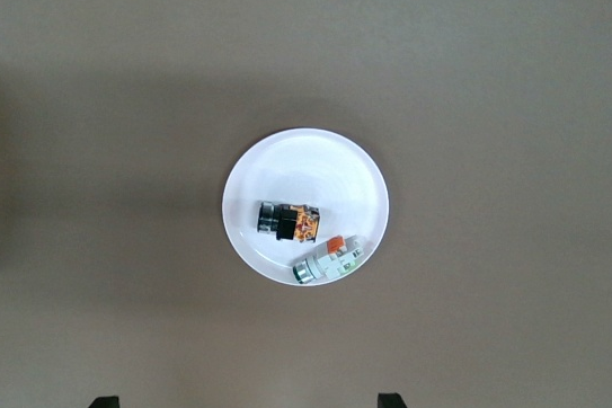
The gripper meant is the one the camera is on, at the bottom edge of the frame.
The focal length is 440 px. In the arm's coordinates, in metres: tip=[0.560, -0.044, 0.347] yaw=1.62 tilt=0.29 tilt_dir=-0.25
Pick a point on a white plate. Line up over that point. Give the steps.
White plate: at (303, 166)
Going straight down, the gripper lands at: (291, 177)
Gap right in the image ≈ 0.014 m
Gap up in the image ≈ 0.012 m
Image right, in the arm's axes = (cos(yaw), sin(yaw)) = (cos(1.62), sin(1.62)) = (-0.049, 0.999)
Image up, in the arm's axes = (-sin(yaw), cos(yaw)) = (-0.999, -0.049)
Move = gap right × image right + gap up × image up = 0.014 × (-0.049, 0.999) + 0.012 × (-0.999, -0.049) = (-0.013, 0.013) m
New position = tip + move = (0.560, -0.044) + (-0.013, 0.013) = (0.547, -0.031) m
Distance to move = √((-0.013)² + 0.013²) = 0.018 m
Lined up before moving (within 0.02 m)? 0.018 < 0.02, so yes
